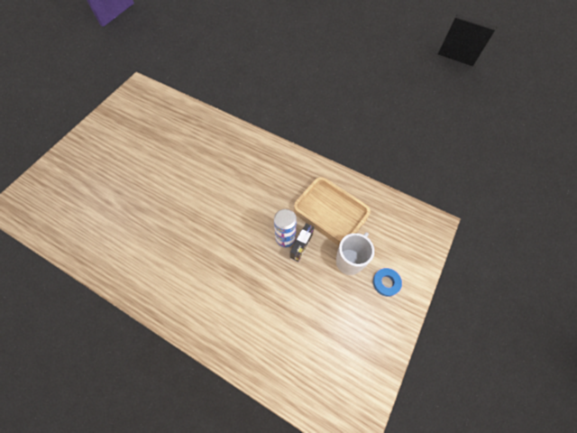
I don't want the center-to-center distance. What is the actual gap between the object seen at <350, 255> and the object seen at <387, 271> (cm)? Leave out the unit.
3.4

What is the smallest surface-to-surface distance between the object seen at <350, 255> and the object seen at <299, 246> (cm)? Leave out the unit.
7.9

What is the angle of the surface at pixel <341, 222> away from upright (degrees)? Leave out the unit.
90

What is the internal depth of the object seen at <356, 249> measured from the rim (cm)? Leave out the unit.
9.2

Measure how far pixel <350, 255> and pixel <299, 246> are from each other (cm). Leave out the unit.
14.4

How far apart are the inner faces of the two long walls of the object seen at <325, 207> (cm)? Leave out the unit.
12.0

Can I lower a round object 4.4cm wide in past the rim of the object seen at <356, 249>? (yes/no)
yes

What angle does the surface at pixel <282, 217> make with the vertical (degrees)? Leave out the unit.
90

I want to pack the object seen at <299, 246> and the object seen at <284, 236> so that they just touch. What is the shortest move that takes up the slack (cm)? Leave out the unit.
1.1

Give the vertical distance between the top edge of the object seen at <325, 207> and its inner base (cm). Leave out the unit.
2.4

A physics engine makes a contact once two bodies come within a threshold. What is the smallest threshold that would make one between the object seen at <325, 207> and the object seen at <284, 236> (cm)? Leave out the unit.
4.8

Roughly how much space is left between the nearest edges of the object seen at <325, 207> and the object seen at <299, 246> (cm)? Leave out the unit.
1.8

